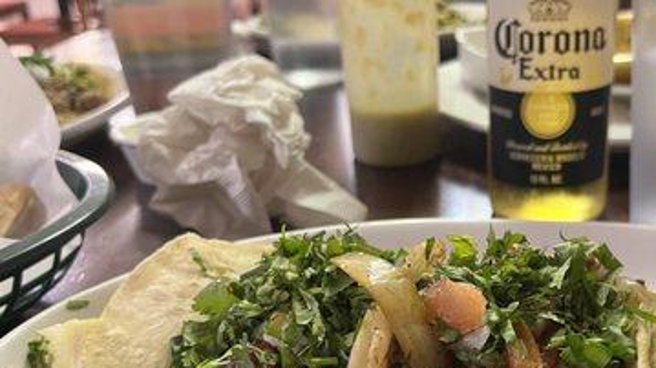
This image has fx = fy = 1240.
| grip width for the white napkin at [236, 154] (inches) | 4 |
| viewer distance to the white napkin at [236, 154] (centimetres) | 71 |
